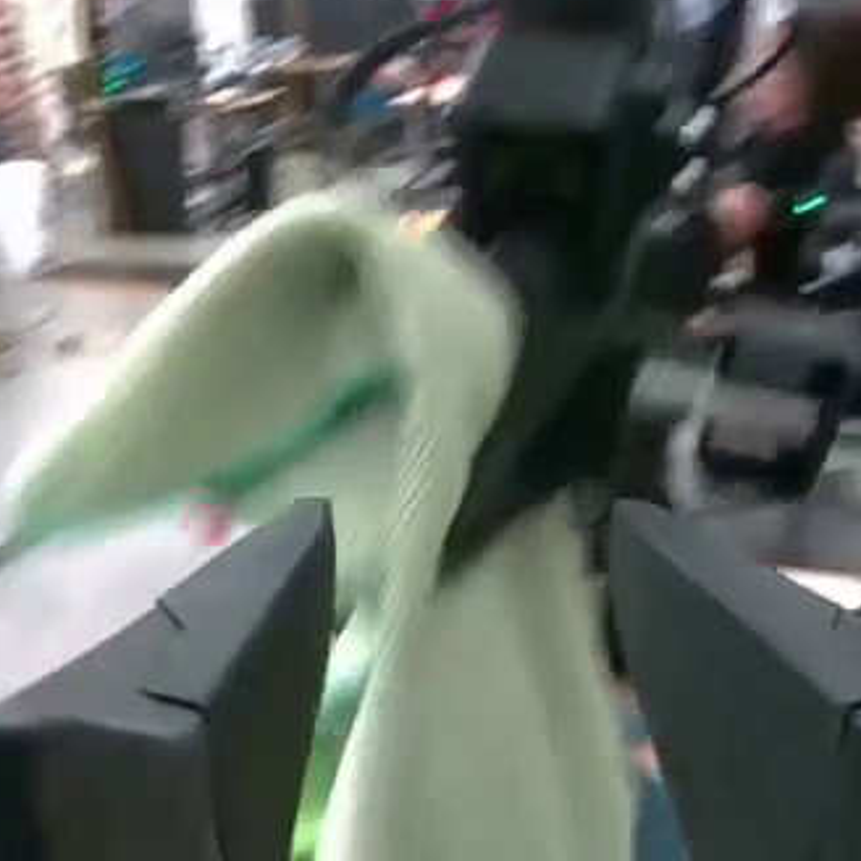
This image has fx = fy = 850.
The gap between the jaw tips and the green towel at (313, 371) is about 0.094 m.
